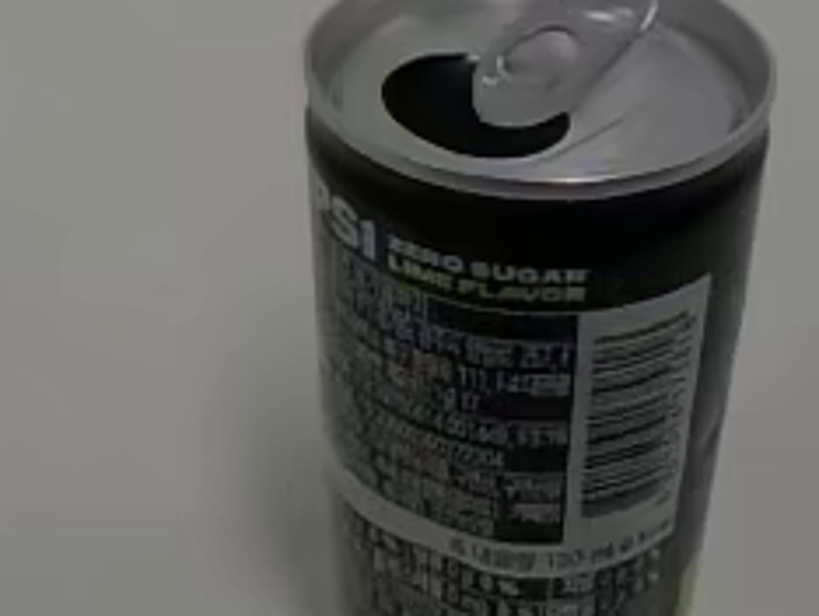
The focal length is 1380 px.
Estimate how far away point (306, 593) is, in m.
0.223
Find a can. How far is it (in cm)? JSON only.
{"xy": [533, 243], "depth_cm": 13.8}
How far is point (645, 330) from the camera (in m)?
0.149
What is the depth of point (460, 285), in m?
0.143
